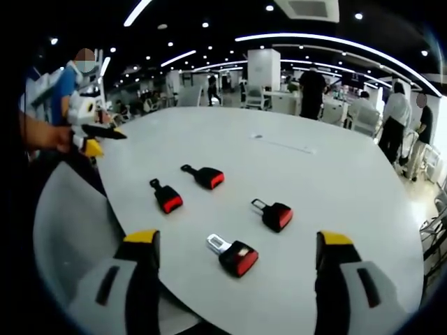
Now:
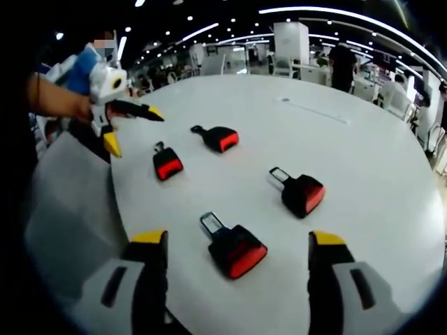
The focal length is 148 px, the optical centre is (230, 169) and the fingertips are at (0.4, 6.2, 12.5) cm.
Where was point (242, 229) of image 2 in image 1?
[239, 242]
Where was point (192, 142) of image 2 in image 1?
[184, 179]
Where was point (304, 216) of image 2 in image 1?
[280, 230]
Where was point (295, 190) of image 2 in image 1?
[271, 214]
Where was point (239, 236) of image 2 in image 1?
[238, 247]
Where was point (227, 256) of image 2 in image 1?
[233, 260]
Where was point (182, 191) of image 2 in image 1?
[186, 221]
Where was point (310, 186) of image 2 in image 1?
[281, 210]
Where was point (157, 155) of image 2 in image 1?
[157, 192]
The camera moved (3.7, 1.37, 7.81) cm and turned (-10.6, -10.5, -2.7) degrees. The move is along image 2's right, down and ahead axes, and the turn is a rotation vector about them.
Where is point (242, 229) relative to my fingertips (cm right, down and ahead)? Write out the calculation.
Same point in image 1: (239, 242)
Lens distortion: small
With the camera's turn undone = (239, 242) rotated by (10.6, 10.5, 2.7) degrees = (263, 213)
Disparity in x = 263 - 242 = 21 px
Pixels from centre = 263 - 230 = 33 px
Depth = (focal length * move right - pixels from centre * move ahead) / disparity = (148 * 3.7 - 33 * 7.81) / 21 = (547.6 - 257.73) / 21 = 289.87 / 21 = 13.8 cm
Right of the camera ≈ 1.1 cm
Down from the camera ≈ 5.9 cm
From the fingertips = (right, down, depth) - fingertips = (1.1, 5.9, 13.8) - (0.4, 6.2, 12.5) = (0.7, -0.3, 1.3) cm
Between the fingers? maybe
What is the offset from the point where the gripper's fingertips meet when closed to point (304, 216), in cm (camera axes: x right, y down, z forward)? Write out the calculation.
Same point in image 1: (280, 230)
Lens distortion: too large to triangulate
Depth ≈ 16.3 cm
Right of the camera ≈ 9.3 cm
Down from the camera ≈ 5.9 cm
From the fingertips = (right, down, depth) - fingertips = (9.3, 5.9, 16.3) - (0.4, 6.2, 12.5) = (8.9, -0.3, 3.8) cm
Between the fingers? no
